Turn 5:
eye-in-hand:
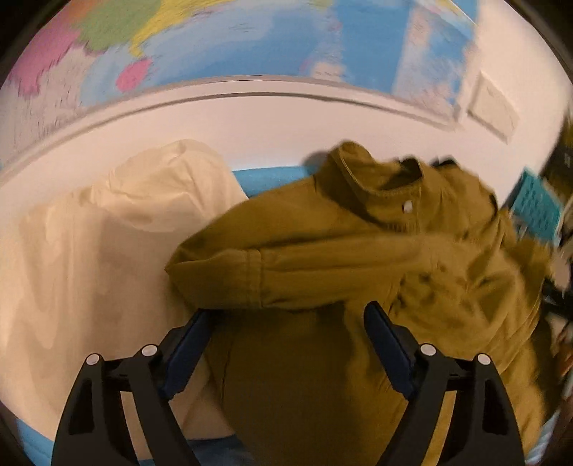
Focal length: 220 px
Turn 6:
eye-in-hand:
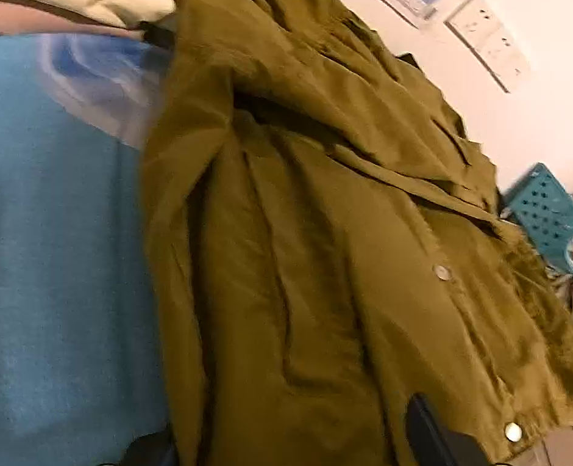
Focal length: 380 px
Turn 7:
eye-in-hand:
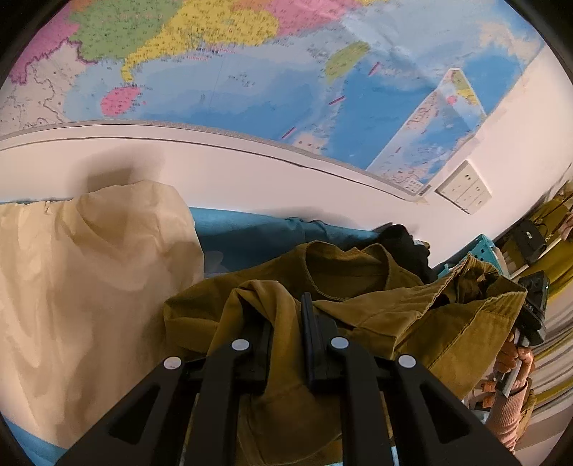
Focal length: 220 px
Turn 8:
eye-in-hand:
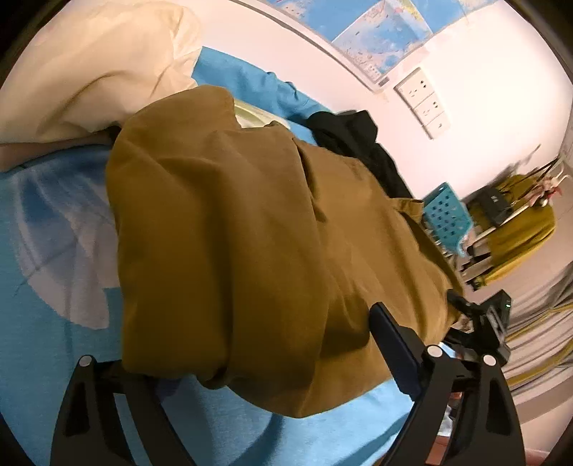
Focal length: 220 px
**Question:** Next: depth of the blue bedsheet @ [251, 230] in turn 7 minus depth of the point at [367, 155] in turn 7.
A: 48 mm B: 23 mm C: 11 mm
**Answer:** A

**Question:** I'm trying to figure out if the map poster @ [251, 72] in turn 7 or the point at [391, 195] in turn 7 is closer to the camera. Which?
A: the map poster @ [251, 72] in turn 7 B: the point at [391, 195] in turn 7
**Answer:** A

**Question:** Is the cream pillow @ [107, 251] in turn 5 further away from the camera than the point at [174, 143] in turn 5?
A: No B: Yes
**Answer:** A

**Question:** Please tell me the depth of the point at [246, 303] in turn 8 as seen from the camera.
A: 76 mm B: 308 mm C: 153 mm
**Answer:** A

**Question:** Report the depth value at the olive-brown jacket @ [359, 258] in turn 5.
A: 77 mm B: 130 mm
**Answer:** B

